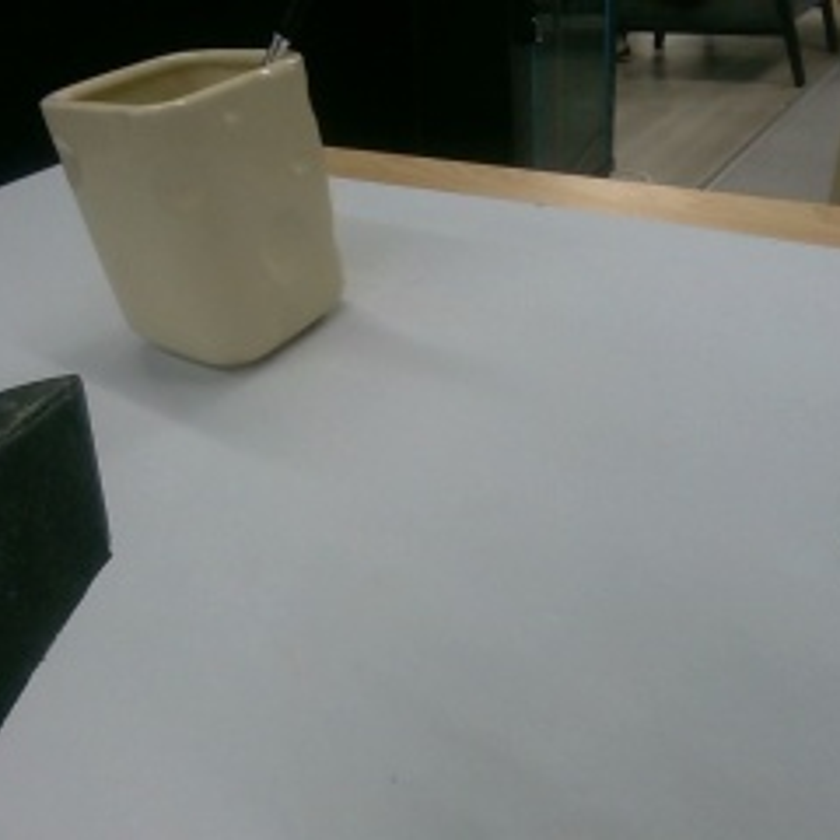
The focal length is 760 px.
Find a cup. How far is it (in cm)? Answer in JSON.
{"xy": [183, 131], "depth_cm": 25.7}
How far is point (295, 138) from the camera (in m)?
0.29
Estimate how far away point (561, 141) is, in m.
1.86
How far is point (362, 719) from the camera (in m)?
0.18
